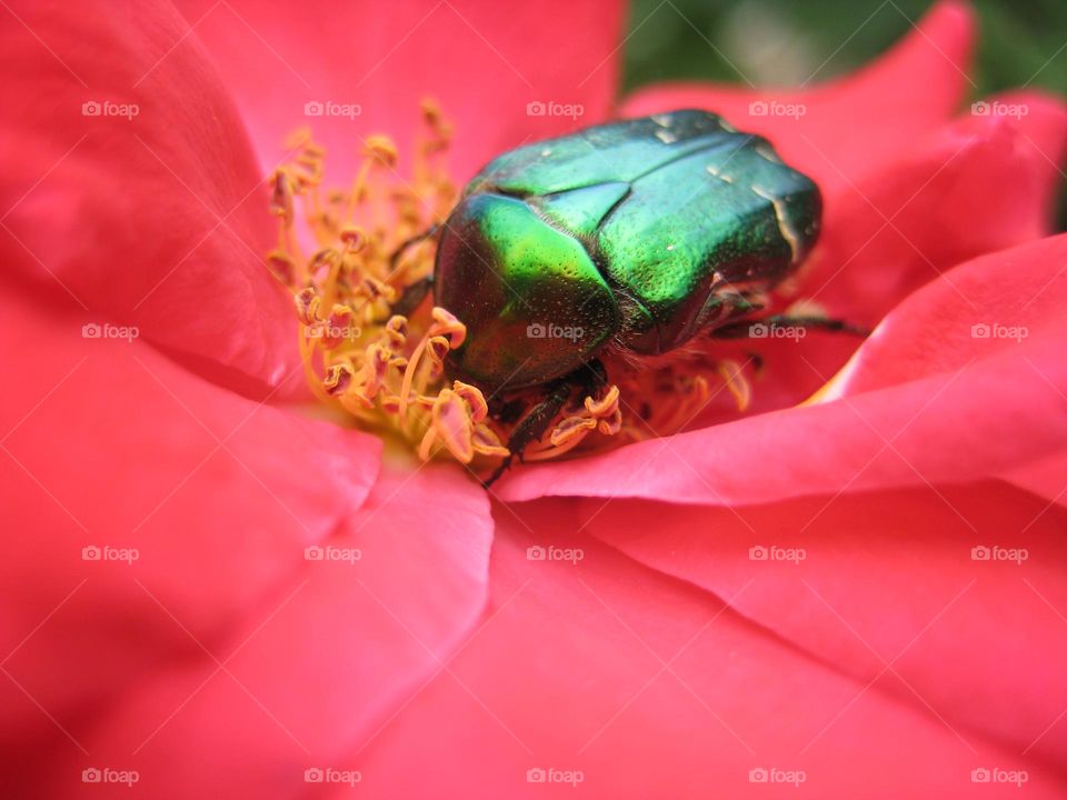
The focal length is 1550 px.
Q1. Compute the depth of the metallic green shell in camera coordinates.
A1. approx. 6.1 cm

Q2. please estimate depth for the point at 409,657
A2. approx. 5.2 cm

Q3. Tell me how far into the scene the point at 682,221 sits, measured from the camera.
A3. approx. 6.1 cm

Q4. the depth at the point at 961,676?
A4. approx. 5.5 cm

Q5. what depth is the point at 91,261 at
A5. approx. 5.4 cm

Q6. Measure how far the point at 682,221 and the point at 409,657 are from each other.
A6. approx. 2.1 cm

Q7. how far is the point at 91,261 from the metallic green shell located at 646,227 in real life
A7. approx. 2.1 cm

